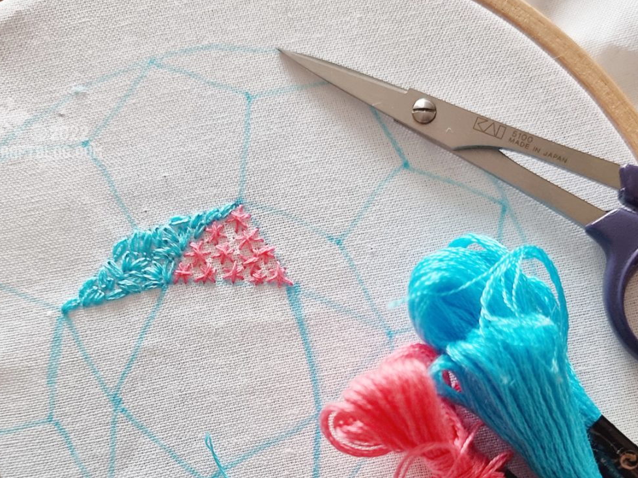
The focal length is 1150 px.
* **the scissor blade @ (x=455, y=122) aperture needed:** 0.8 centimeters.
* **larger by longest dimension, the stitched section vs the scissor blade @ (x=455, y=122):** The scissor blade.
